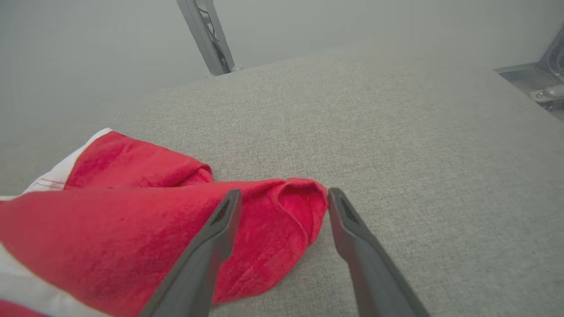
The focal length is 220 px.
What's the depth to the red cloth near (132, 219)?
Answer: It's 109 mm away.
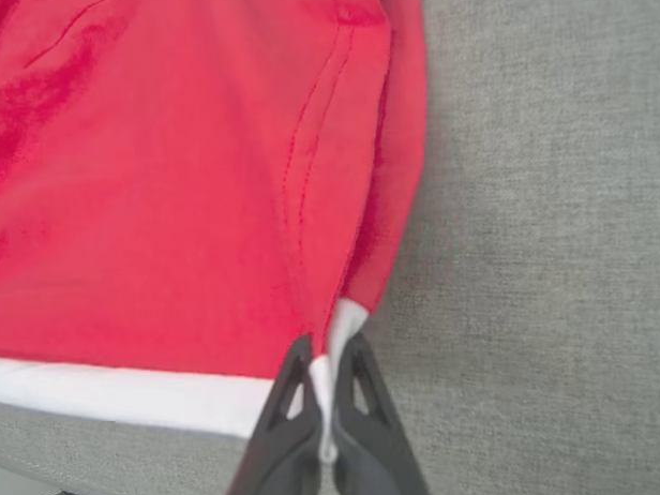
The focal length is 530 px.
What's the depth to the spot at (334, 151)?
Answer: It's 153 mm away.
